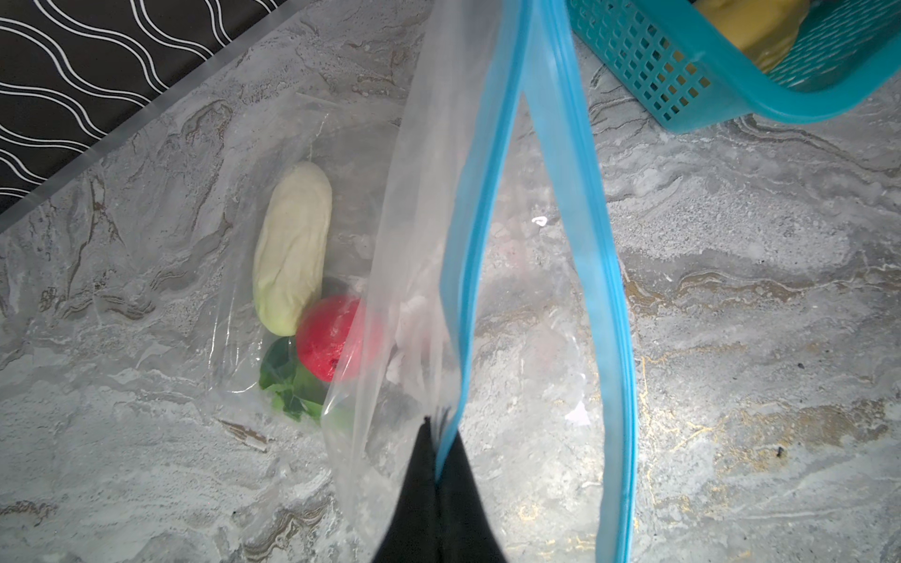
Width across the red fruit, please.
a: 4 cm b: 2 cm
a
The red fruit or the basket, farther from camera?
a: the red fruit b: the basket
a
